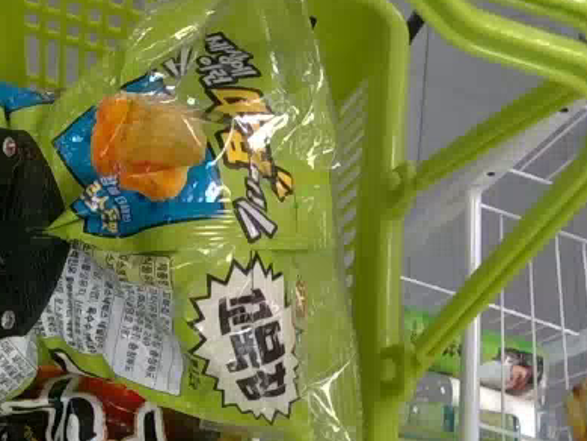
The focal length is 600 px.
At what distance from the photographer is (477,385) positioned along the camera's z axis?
367mm

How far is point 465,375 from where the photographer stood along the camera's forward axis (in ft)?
1.21

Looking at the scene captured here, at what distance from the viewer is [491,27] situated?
131 millimetres

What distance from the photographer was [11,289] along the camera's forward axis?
14.2cm

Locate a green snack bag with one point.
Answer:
(298, 178)

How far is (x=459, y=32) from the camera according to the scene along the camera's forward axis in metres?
0.13

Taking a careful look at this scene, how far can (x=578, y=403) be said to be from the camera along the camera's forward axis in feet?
1.24

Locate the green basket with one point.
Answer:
[381, 142]

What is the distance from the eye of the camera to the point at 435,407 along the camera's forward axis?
0.60 m
